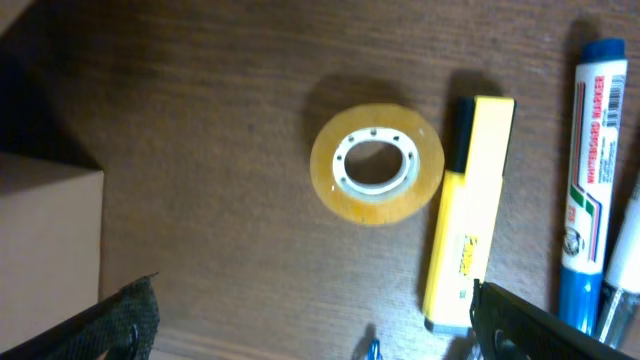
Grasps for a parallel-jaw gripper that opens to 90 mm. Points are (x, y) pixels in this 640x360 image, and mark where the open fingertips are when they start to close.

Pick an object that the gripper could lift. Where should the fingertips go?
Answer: [[305, 206], [447, 114]]

